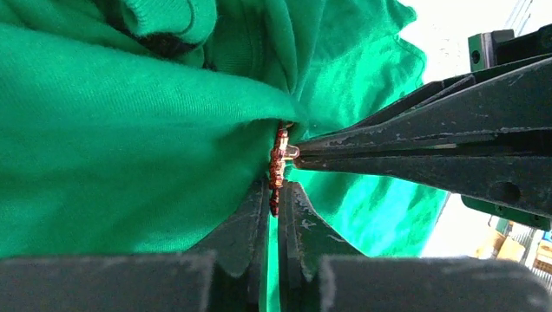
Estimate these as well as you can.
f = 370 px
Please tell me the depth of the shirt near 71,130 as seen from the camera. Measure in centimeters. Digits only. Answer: 10.3
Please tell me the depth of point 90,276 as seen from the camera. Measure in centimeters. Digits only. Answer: 3.3
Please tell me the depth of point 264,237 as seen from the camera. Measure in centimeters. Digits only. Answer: 8.7
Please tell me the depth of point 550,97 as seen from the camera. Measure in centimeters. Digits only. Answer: 9.8
